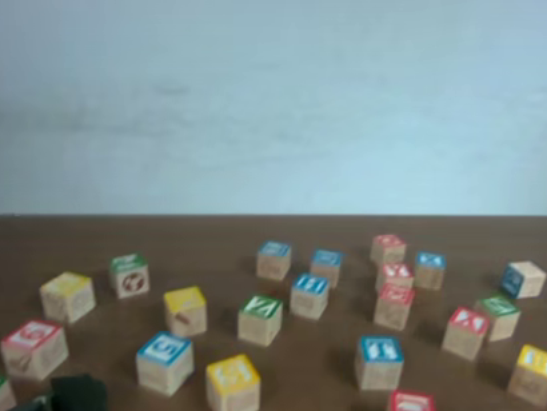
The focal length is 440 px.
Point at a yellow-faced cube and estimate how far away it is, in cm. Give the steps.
Position in the image: (68, 299)
Edge pixels: (63, 274), (72, 321)
Apparent size = sqrt((72 - 63)**2 + (321 - 274)**2) = 48 px
Physical size ~ 4.5 cm
Depth = focal length * physical size / apparent size = 440 * 4.5 / 48 = 41.2 cm
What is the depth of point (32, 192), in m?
0.564
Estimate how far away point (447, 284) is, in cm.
51.3
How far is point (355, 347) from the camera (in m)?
0.397
